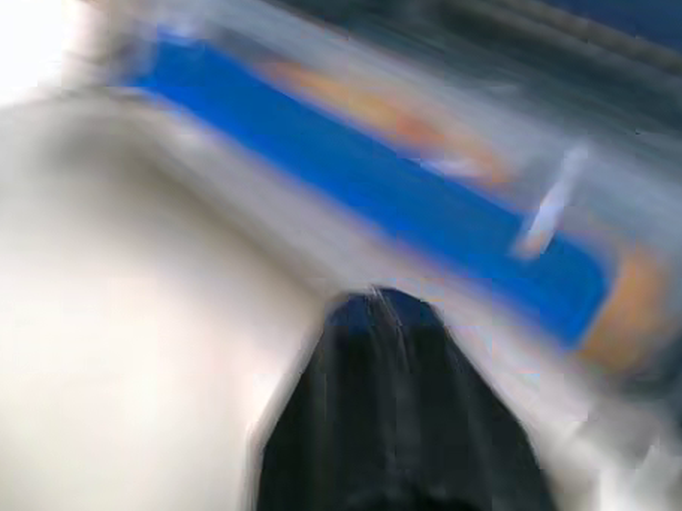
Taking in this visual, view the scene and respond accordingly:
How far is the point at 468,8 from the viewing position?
1.164ft

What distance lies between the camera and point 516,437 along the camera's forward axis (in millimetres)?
66

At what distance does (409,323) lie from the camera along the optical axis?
78mm

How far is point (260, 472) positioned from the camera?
0.219 ft
